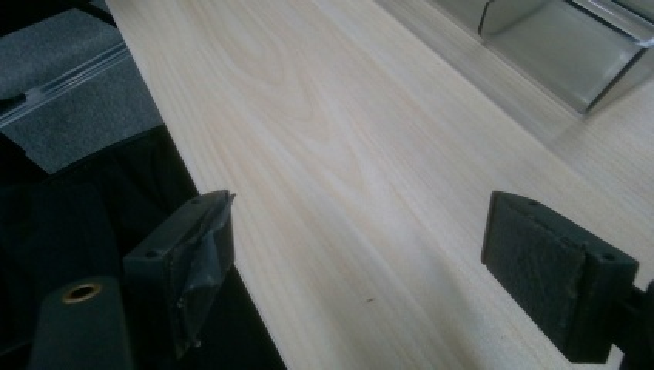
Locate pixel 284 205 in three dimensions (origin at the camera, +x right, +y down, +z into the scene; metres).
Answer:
(-0.018, 0.009, 0.149)

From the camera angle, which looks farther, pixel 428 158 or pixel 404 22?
pixel 404 22

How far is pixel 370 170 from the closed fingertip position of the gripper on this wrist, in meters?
0.042

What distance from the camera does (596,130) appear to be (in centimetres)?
14.4

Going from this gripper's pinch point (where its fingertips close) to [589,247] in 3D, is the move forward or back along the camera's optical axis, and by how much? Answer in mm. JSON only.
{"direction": "back", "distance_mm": 48}

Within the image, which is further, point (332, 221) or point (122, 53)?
point (122, 53)

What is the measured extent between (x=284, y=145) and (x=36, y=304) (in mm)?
197

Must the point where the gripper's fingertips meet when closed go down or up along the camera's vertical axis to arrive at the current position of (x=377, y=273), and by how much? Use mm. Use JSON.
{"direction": "down", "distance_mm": 28}

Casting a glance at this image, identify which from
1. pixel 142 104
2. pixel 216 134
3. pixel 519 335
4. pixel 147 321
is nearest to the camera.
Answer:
pixel 147 321

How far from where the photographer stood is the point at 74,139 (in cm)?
99.7

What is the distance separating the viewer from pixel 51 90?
43.32 inches

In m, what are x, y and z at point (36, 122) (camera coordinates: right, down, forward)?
(-0.915, -0.196, 1.049)

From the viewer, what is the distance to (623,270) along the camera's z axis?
0.196ft

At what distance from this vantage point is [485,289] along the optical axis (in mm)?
124

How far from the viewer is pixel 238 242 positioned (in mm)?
144

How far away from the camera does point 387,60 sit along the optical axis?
0.576ft

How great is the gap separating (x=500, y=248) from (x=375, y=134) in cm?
8.3

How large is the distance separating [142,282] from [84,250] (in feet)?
0.748

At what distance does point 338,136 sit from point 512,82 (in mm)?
87

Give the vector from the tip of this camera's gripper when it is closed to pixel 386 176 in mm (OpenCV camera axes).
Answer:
(18, -10, 35)

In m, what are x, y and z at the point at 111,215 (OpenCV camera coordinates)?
(-0.166, 0.024, 0.258)

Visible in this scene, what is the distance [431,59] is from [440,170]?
0.211ft

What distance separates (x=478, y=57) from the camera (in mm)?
168

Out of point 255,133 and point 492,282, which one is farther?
point 255,133

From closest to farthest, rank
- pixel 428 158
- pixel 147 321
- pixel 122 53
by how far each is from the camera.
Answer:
pixel 147 321
pixel 428 158
pixel 122 53

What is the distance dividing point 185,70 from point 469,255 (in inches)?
7.00

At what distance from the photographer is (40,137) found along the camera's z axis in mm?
1020
